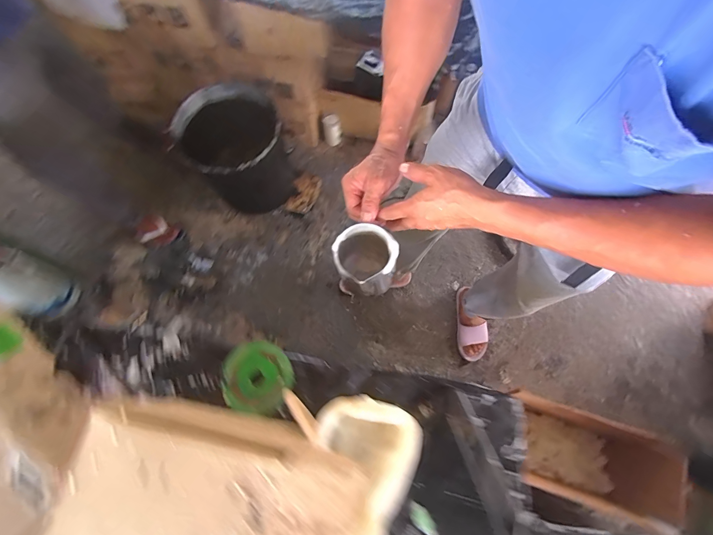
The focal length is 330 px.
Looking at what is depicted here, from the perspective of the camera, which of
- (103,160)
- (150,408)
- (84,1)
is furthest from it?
(103,160)

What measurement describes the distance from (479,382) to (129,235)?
4.581 feet

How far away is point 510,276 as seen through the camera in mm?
712

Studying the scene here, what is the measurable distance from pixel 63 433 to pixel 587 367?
4.560ft

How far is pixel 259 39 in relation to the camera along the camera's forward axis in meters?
1.085

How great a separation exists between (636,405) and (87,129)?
2061mm

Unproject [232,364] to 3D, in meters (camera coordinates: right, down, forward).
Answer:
(-0.171, 0.135, 0.455)

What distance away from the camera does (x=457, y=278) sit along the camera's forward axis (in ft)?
4.076

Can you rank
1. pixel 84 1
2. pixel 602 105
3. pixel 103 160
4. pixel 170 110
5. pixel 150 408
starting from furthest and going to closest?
pixel 170 110, pixel 103 160, pixel 84 1, pixel 150 408, pixel 602 105

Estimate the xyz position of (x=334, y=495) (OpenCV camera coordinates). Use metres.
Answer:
(-0.018, 0.193, 0.270)

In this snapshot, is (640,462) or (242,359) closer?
(242,359)

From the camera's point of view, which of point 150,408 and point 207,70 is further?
point 207,70

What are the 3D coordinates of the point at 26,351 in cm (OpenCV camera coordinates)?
(-40.2, 10.4, 41.0)

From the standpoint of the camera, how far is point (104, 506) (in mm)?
281

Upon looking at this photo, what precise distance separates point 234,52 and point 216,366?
1.027 meters

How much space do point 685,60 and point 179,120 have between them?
1.252m

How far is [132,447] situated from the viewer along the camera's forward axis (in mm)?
296

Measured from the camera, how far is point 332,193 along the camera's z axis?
53.68 inches

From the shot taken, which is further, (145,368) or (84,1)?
(84,1)

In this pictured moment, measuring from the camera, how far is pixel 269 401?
0.440m

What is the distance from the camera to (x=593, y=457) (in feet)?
3.153

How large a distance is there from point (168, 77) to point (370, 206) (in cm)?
116.1

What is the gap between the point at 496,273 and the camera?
851 millimetres
